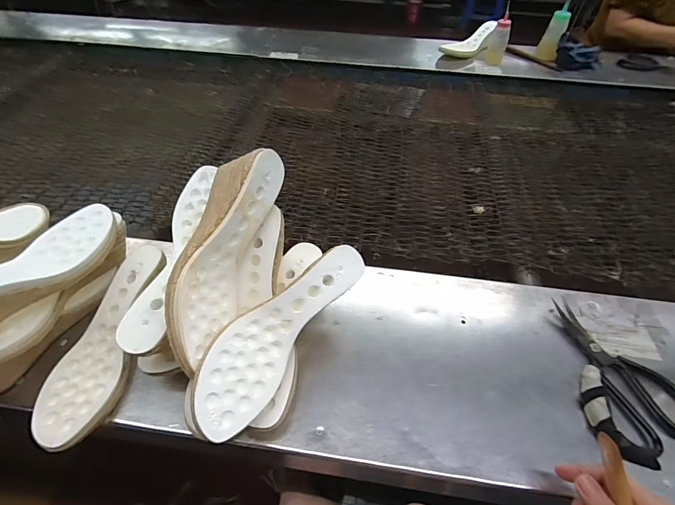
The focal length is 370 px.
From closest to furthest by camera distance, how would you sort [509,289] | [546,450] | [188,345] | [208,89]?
[188,345], [546,450], [509,289], [208,89]

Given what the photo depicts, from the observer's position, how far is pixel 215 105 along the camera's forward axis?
3.065ft

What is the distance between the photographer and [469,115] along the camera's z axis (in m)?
0.914

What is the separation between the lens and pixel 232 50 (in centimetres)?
114.0

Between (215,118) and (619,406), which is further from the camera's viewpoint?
(215,118)

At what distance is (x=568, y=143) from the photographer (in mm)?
842

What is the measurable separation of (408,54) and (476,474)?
112.7 centimetres

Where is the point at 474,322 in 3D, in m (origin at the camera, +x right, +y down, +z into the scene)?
(0.184, 0.093, 0.490)

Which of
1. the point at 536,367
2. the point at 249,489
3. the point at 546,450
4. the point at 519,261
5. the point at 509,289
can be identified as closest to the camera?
the point at 546,450

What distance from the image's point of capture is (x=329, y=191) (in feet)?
2.351

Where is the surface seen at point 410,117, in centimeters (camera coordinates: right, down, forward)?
(18.8, -34.9, 92.5)

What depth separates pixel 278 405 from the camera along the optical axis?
382 millimetres

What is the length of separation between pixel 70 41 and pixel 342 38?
0.892 m

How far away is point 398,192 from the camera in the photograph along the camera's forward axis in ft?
2.350

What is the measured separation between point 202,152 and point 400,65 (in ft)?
2.182

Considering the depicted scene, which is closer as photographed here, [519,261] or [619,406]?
[619,406]

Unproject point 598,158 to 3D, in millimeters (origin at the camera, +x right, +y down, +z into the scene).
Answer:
(570, -206, 782)

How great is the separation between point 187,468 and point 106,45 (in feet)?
4.345

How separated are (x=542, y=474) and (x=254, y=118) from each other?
0.864m

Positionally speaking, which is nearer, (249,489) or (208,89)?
(208,89)

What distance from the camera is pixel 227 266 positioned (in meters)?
0.402

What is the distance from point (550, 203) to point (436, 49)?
707 mm

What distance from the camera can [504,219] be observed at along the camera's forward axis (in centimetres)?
65.3
